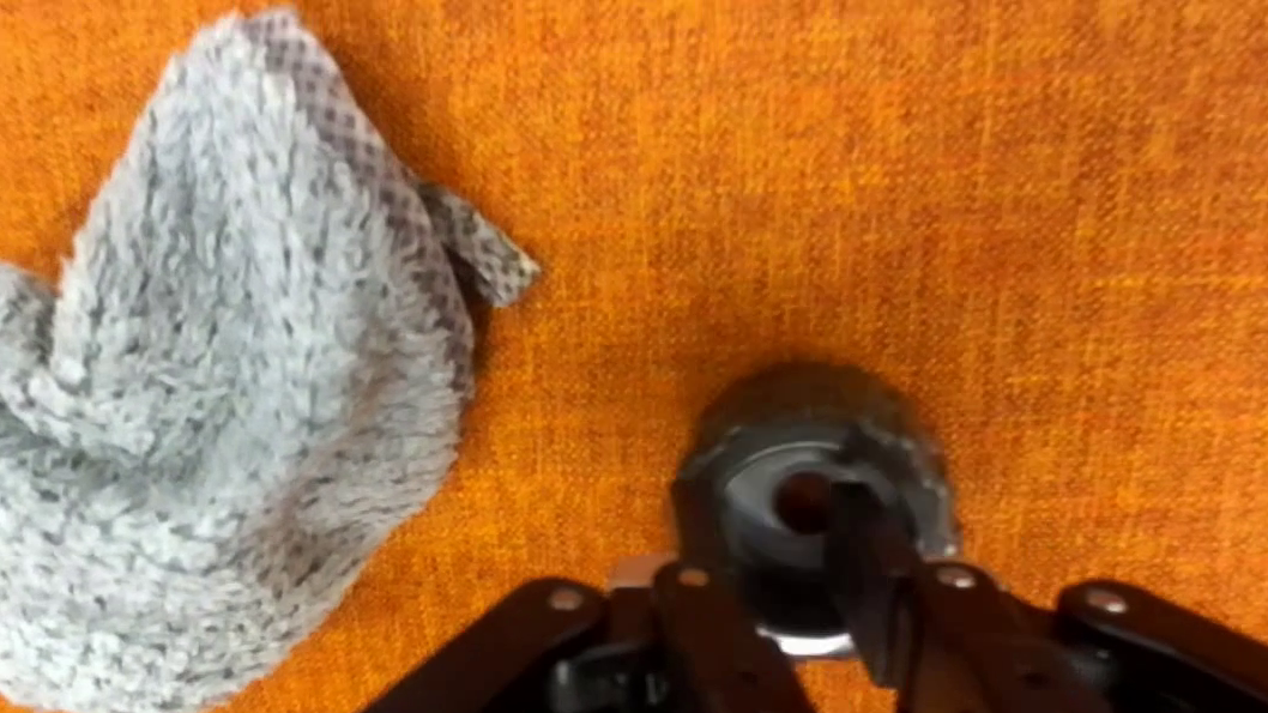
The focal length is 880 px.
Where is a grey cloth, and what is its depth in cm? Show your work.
Position in the image: (152, 445)
Endpoints: (62, 273), (355, 576)
Size in the image = √((355 − 62)² + (576 − 273)²) = 421 px
Actual size ≈ 8.9 cm
Depth = focal length × actual size / size in the image = 880 × 8.9 / 421 = 18.6 cm
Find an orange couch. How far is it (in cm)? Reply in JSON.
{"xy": [1020, 201], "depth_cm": 18.3}
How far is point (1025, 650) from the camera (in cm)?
10.3
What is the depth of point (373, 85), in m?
0.198
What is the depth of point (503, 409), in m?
0.221
